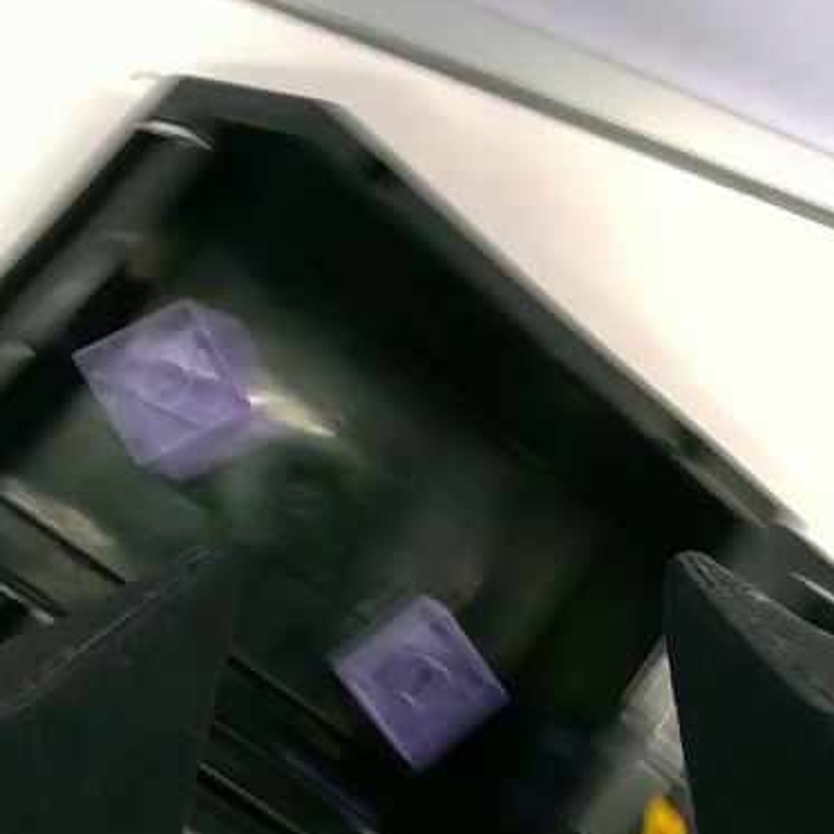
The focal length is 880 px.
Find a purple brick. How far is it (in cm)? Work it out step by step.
Position in the image: (417, 674)
Edges: (380, 627), (463, 735)
Span in the image = √((463 - 380)² + (735 - 627)²) = 136 px
Actual span ≈ 3.6 cm
Depth = focal length · actual span / span in the image = 880 · 3.6 / 136 = 23.3 cm
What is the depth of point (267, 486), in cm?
24.3
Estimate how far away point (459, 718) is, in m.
0.232
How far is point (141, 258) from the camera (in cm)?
20.6
